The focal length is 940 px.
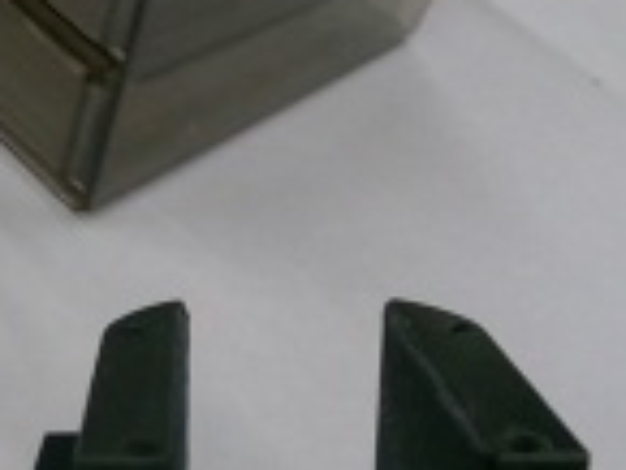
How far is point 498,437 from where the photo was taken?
77 millimetres

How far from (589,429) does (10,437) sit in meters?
0.12

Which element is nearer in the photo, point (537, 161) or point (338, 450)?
point (338, 450)

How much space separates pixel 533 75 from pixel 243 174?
4.65 inches

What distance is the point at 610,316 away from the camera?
236 millimetres

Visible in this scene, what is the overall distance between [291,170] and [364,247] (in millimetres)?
27

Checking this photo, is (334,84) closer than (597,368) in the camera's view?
No

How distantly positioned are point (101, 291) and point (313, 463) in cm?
5.3

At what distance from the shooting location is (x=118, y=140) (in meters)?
0.18

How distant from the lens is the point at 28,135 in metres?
0.19

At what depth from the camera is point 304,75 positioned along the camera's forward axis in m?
0.24

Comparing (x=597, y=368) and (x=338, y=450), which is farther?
(x=597, y=368)

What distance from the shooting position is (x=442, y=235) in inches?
9.22

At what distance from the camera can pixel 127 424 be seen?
76 millimetres

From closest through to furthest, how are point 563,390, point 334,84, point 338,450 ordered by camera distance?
1. point 338,450
2. point 563,390
3. point 334,84

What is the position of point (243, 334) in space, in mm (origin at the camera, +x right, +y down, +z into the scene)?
(-14, 20, 190)

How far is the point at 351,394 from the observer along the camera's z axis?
190 mm

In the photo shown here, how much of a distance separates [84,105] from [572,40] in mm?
199

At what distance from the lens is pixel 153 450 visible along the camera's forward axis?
0.239 ft

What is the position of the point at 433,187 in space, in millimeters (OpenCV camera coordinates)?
(30, -12, 245)

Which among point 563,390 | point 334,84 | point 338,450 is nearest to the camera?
point 338,450

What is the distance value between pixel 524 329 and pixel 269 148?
0.07 m

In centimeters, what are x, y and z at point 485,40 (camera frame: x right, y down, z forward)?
(5.2, -5.9, 30.4)
